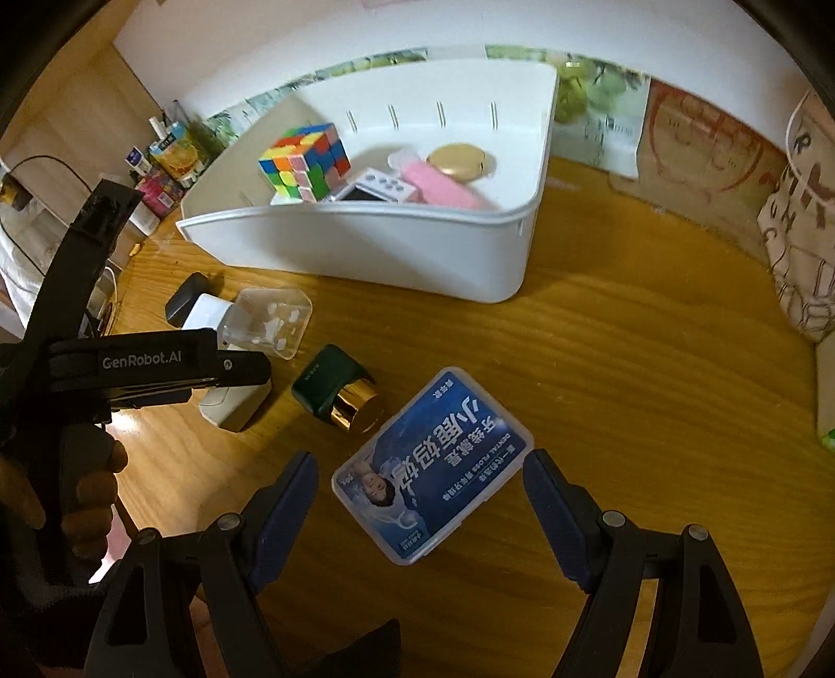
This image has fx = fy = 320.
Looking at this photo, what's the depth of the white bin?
18.0 cm
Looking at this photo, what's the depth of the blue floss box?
14.3 cm
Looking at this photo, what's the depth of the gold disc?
23.8 cm
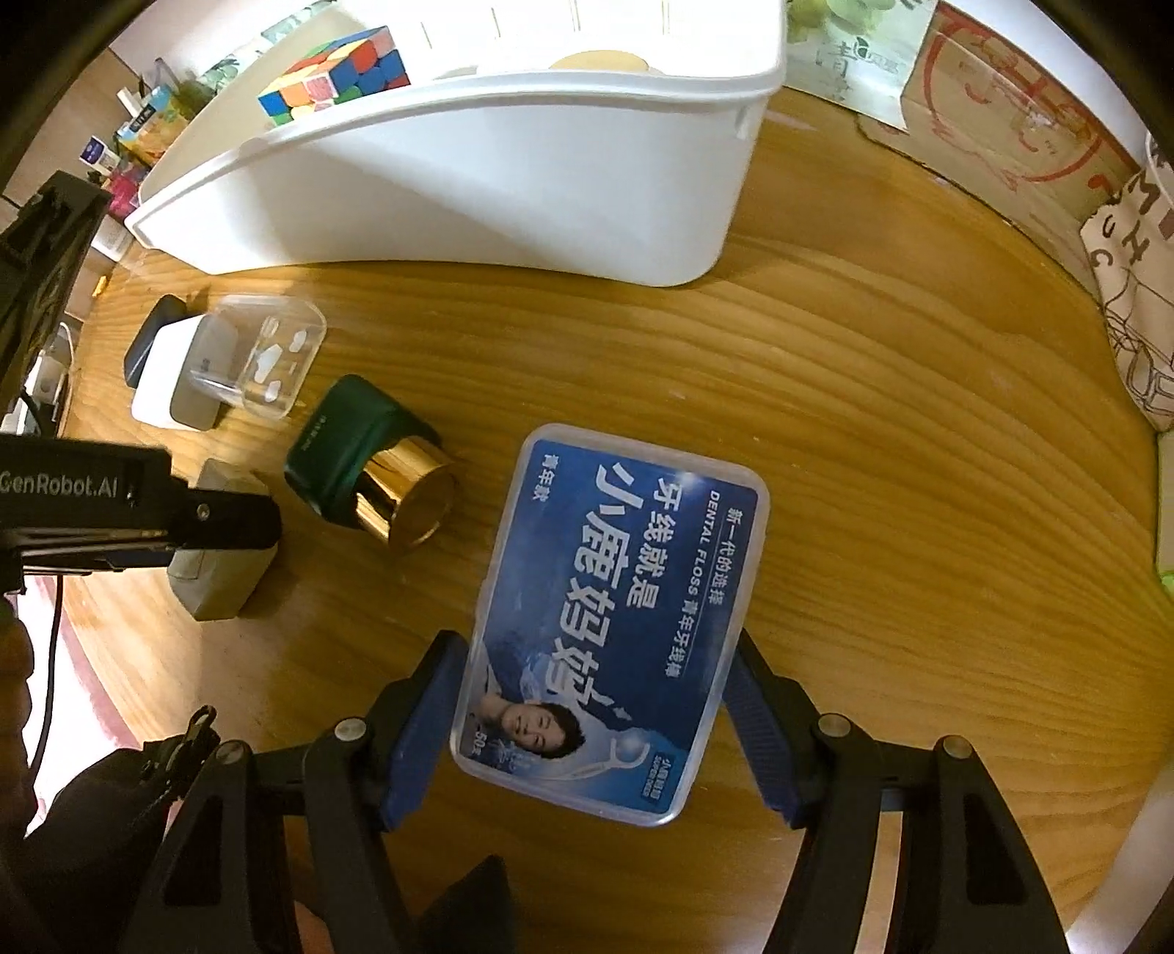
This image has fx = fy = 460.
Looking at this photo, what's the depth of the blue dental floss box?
9.4 cm
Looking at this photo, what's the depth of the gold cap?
10.6 cm
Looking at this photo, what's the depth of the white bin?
9.4 cm
